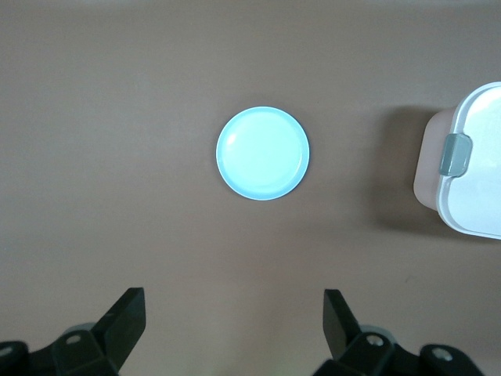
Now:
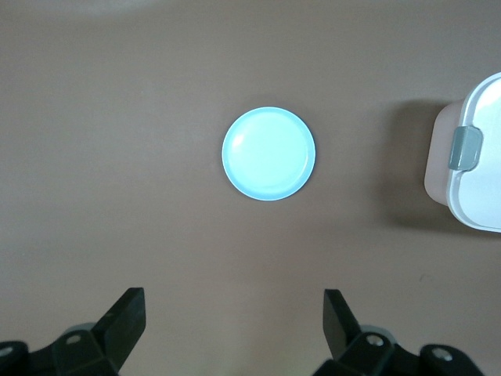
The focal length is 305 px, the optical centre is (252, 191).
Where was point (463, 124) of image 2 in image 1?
[454, 131]
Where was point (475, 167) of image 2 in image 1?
[464, 173]
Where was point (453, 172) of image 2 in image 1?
[443, 178]
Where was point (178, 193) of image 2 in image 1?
[170, 190]
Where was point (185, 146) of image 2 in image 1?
[178, 142]
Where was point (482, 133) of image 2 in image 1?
[472, 141]
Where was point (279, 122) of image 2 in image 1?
[274, 122]
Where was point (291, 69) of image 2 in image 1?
[288, 70]
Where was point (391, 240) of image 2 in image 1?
[379, 242]
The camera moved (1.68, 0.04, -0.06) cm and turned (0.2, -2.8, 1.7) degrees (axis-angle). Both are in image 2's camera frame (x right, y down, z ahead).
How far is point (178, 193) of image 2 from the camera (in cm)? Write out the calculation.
Same point in image 1: (170, 190)
Lens distortion: small
With the camera's turn undone = (170, 190) rotated by (-0.2, 2.8, -1.7) degrees = (186, 193)
Disparity in x = 186 - 178 = 8 px, too small to triangulate
Estimated depth ≈ 64.5 cm
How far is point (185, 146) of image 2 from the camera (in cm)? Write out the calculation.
Same point in image 1: (178, 142)
Lens distortion: small
With the camera's turn undone = (178, 142) rotated by (-0.2, 2.8, -1.7) degrees = (192, 146)
Disparity in x = 192 - 185 = 7 px, too small to triangulate
Estimated depth ≈ 63.2 cm
